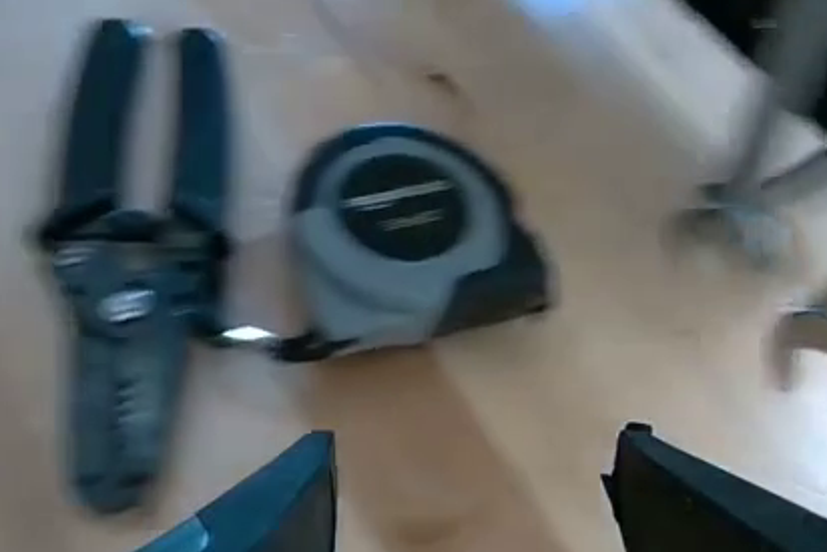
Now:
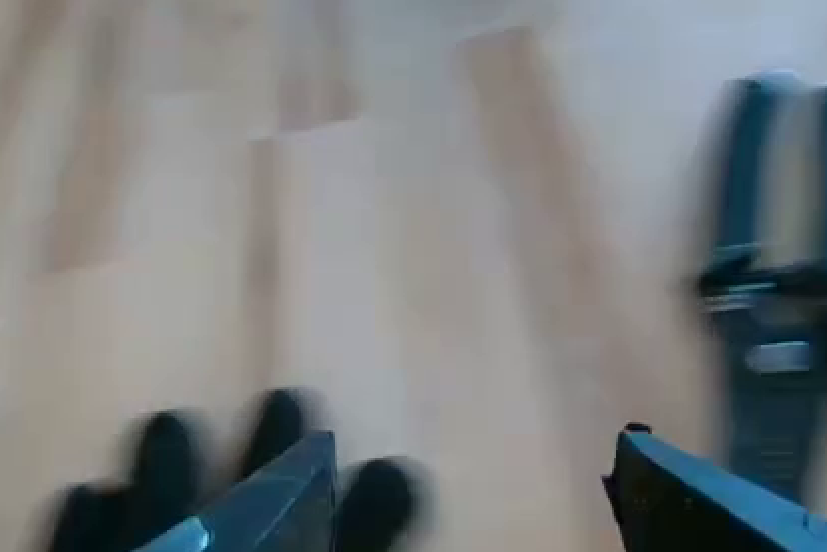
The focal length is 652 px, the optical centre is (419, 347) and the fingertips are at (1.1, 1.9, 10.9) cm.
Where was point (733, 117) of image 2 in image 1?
[87, 57]
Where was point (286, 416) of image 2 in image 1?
out of view
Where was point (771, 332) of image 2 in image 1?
[120, 281]
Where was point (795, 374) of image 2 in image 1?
[143, 319]
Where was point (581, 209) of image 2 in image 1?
out of view
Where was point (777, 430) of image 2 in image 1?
[128, 379]
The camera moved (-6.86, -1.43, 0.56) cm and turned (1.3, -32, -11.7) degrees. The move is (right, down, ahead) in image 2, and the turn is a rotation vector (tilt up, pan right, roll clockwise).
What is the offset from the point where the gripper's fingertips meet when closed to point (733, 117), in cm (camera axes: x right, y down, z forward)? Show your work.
Same point in image 1: (87, 57)
Lens distortion: small
With the camera's turn undone = (87, 57) rotated by (-1.3, 32, 11.7) degrees = (532, 79)
Parallax in x = 532 - 733 = -201 px
Pixels from centre = 532 - 419 = 113 px
Depth = (focal length * move right - pixels from centre * move ahead) / parallax = (652 * (-6.86) - 113 * 0.56) / (-201) = (-4472.72 - 63.28) / (-201) = -4536 / (-201) = 22.6 cm
Right of the camera = (x - centre x) * depth / focal length = (733 - 419) * 22.6 / 652 = 10.9 cm
Down from the camera = (y - centre y) * depth / focal length = (117 - 347) * 22.6 / 652 = -8.0 cm
From the fingertips = (right, down, depth) - fingertips = (10.9, -8.0, 22.6) - (1.1, 1.9, 10.9) = (9.8, -9.9, 11.7) cm
Between the fingers? no
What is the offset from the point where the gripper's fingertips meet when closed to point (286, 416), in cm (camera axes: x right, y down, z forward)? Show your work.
Same point in image 1: out of view, so can't triangulate
Depth by eye ≈ 18.1 cm
Right of the camera = (x - centre x) * depth / focal length = (286 - 419) * 18.1 / 652 = -3.7 cm
Down from the camera = (y - centre y) * depth / focal length = (416 - 347) * 18.1 / 652 = 1.9 cm
From the fingertips = (right, down, depth) - fingertips = (-3.7, 1.9, 18.1) - (1.1, 1.9, 10.9) = (-4.8, 0.0, 7.2) cm
Between the fingers? no
